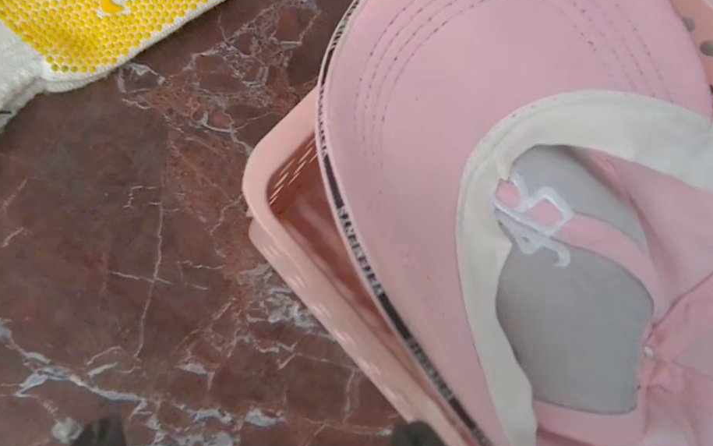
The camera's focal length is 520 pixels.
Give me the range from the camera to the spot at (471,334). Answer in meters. The distance between the lens and the spot at (471,334) is 0.210 m.
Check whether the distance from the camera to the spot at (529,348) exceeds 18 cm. Yes
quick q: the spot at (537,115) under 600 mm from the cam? Yes
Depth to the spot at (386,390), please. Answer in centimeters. From the viewpoint of this photo, the spot at (386,390) is 24.8 cm away.
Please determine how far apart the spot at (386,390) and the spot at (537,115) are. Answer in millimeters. The vector from the spot at (386,390) to the spot at (537,115) has a length of 127 mm.
